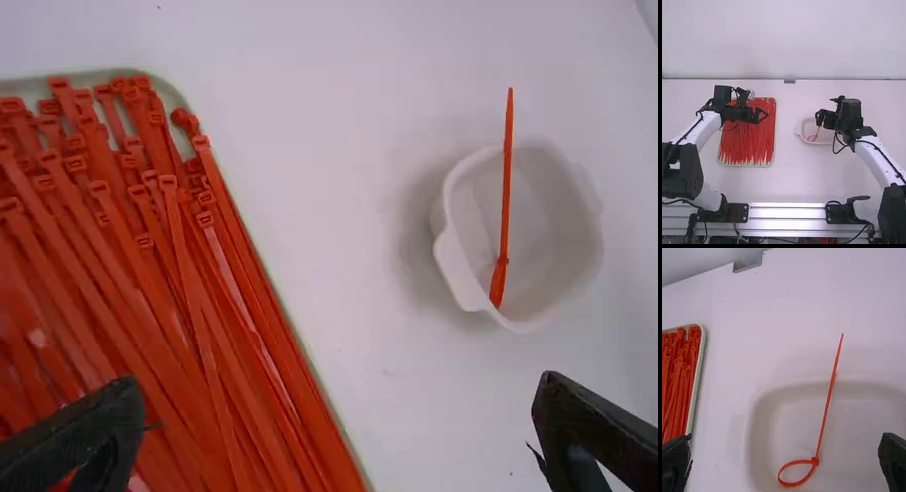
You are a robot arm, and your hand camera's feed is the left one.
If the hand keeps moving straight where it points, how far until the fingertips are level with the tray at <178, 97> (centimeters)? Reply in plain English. The axial distance from the jaws to the tray at <178, 97> is 18.8 cm.
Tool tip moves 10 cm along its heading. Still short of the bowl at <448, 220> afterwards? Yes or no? Yes.
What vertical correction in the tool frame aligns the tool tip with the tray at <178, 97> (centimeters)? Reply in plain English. In the tool frame, the tray at <178, 97>'s up/down displacement from the approach line is 4.9 cm up.
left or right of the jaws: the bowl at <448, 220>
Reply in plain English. Relative to the gripper, the bowl at <448, 220> is on the right.
